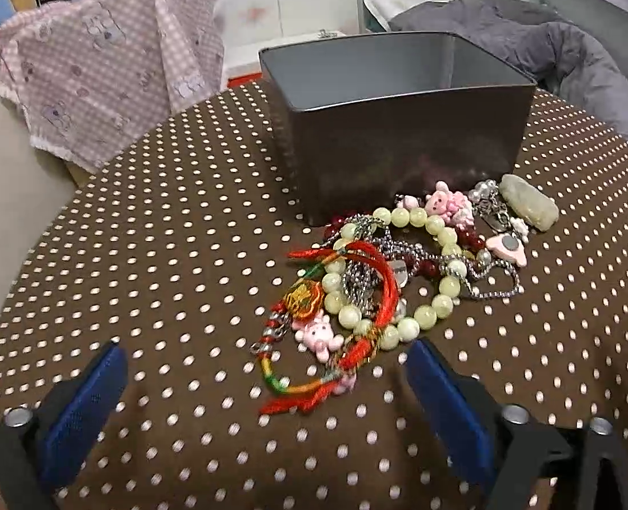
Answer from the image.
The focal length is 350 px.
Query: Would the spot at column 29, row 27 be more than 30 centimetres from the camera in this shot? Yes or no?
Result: yes
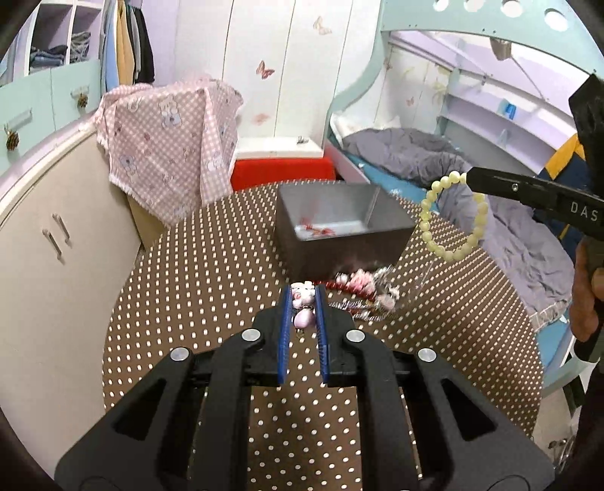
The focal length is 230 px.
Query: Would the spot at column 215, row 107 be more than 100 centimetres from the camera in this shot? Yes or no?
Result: no
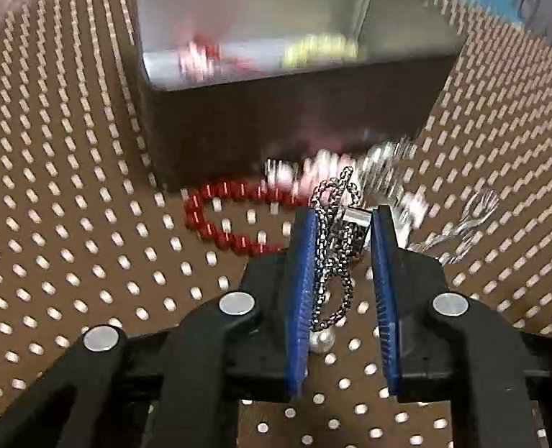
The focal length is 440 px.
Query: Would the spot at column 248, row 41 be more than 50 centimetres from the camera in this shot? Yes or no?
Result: no
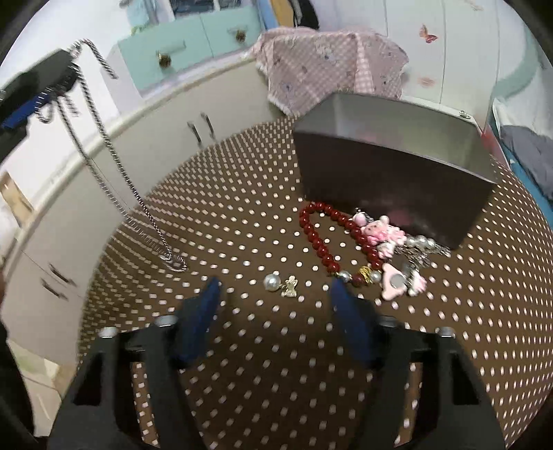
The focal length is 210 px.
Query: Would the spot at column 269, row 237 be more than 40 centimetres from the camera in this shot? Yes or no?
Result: no
